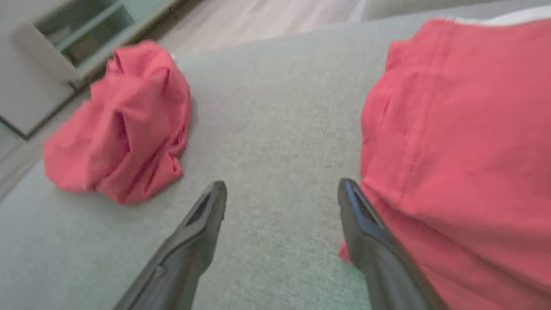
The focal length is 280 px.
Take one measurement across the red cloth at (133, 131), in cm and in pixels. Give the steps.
Real size ~ 13.8 cm
Endpoints: (89, 190), (179, 70)
Apparent size = sqrt((179 - 89)**2 + (190 - 70)**2) = 150 px
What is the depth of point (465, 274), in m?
0.107
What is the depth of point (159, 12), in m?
1.941
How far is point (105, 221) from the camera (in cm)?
24.6
